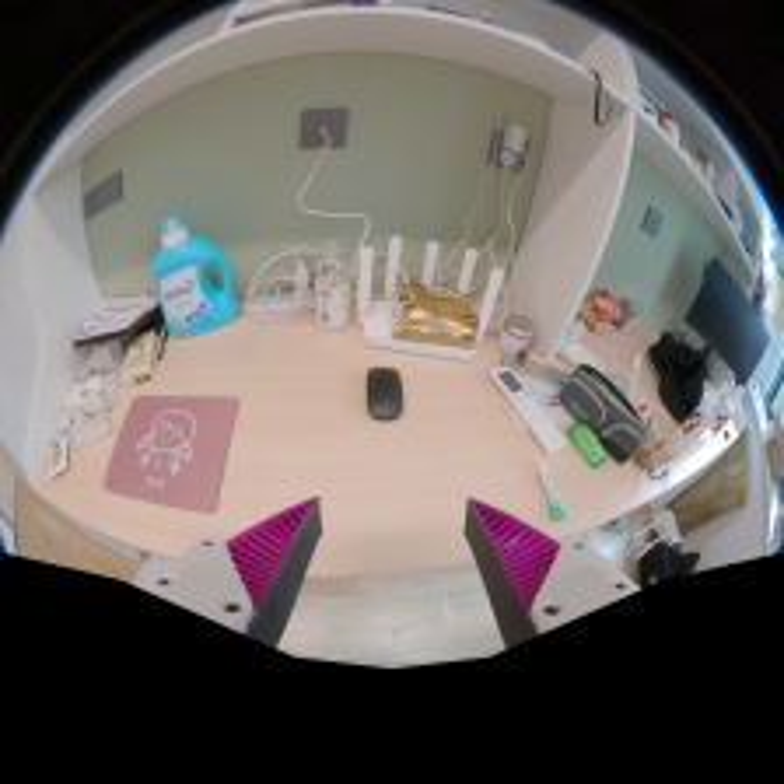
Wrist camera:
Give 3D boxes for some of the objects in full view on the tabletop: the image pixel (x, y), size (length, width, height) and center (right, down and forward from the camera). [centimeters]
- white and green tube: [554, 498]; [9.2, 2.5, 1.8]; [24.1, 15.6, 40.7] cm
- black computer mouse: [383, 383]; [9.3, 5.1, 2.5]; [-1.3, 0.4, 50.4] cm

